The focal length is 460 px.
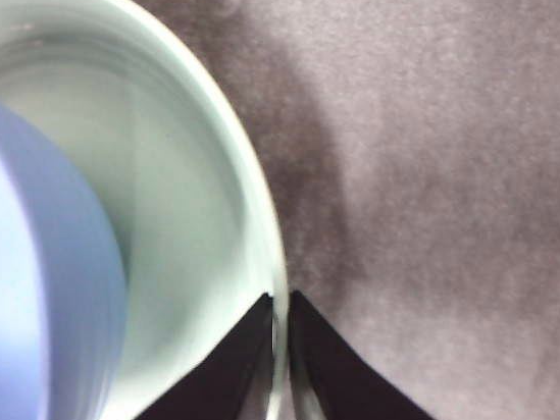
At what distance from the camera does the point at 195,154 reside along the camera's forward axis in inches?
5.68

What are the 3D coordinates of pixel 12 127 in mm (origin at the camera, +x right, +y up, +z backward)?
(-61, 19, -104)

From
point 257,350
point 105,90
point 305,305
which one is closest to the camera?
point 257,350

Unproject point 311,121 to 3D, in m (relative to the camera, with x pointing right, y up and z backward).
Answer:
(0.010, 0.027, -0.140)

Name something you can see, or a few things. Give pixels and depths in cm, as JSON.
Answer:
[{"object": "bowl", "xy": [16, 292], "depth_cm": 16.8}]

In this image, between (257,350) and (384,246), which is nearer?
(257,350)

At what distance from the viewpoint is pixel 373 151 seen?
13.4 centimetres

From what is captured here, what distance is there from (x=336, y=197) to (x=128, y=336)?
0.275 ft

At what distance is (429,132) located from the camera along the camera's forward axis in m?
0.129

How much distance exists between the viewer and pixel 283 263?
0.380 feet

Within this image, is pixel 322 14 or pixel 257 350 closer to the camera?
pixel 257 350

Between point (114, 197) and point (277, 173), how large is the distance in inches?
2.24

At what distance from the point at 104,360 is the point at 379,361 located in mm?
76

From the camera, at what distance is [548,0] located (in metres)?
0.118

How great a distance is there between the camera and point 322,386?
7.9 centimetres

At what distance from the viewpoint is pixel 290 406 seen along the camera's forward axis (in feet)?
0.472

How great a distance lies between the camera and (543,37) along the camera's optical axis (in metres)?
0.119

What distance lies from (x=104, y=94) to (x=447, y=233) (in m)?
0.118
